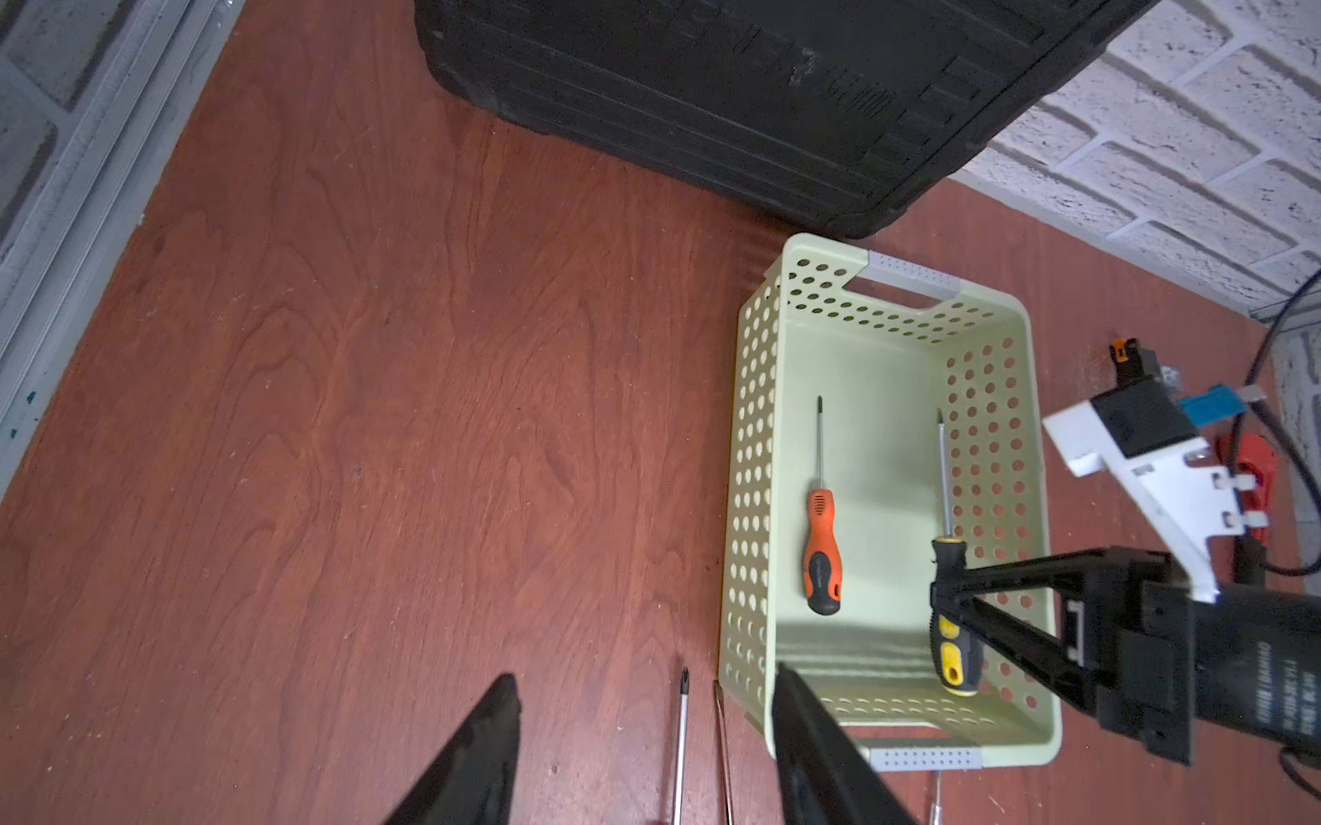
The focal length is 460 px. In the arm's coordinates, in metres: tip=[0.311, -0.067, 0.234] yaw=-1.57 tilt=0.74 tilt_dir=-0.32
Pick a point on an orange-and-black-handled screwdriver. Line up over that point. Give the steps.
Orange-and-black-handled screwdriver: at (823, 571)
Where the gripper would land: (560, 577)
Error right in the picture: about 0.183 m
Error up in the picture: about 0.001 m
Picture right, in the arm's axes = (cos(yaw), sin(yaw)) = (cos(-1.57), sin(-1.57)) = (0.001, -1.000)
Picture up, in the arm's axes = (-sin(yaw), cos(yaw)) = (1.000, 0.001)
Move = error right * picture right + error up * picture up = 0.183 * (0.001, -1.000) + 0.001 * (1.000, 0.001) = (0.001, -0.183) m
New position = tip + move = (0.311, -0.067) + (0.001, -0.183) = (0.312, -0.250) m
Distance to move = sqrt(0.001^2 + (-0.183)^2) = 0.183 m
Lined up already (within 0.02 m)? 0.183 >= 0.02, so no
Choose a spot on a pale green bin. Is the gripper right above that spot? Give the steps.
Pale green bin: at (892, 362)
Where the gripper would land: (560, 577)
Error right in the picture: about 0.282 m
Error up in the picture: about 0.163 m
Picture right, in the arm's axes = (cos(yaw), sin(yaw)) = (cos(-1.57), sin(-1.57)) = (0.001, -1.000)
Picture up, in the arm's axes = (-sin(yaw), cos(yaw)) = (1.000, 0.001)
Move = error right * picture right + error up * picture up = 0.282 * (0.001, -1.000) + 0.163 * (1.000, 0.001) = (0.163, -0.282) m
New position = tip + move = (0.311, -0.067) + (0.163, -0.282) = (0.474, -0.349) m
Distance to move = sqrt(0.163^2 + (-0.282)^2) = 0.326 m
Lined up (within 0.02 m)? 0.326 >= 0.02, so no
